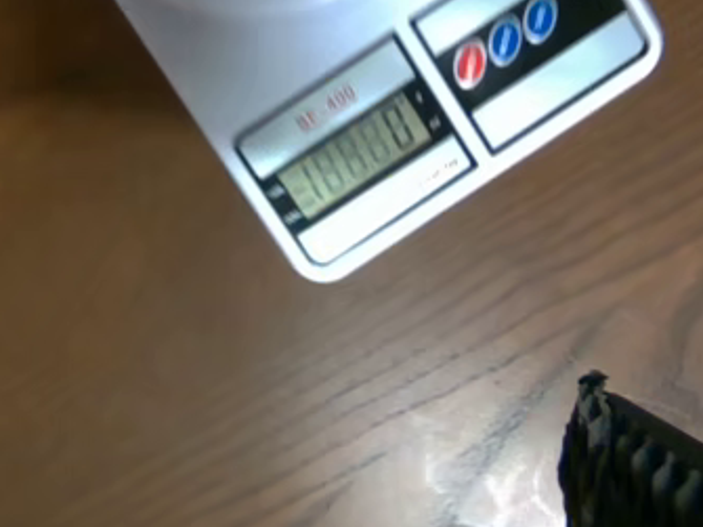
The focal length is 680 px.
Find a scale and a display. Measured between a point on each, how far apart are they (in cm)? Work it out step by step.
Scale: at (387, 47), depth ~ 23.3 cm
Display: at (391, 133), depth ~ 23.7 cm
Offset in the image plane ~ 2.9 cm
Depth offset = 23.7 - 23.3 = 0.4 cm
Total distance = sqrt(offset in the image plane**2 + depth offset**2) = sqrt(2.9**2 + 0.4**2) = 2.9 cm
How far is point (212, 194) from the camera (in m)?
0.257
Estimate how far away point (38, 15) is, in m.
0.260
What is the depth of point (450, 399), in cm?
25.3
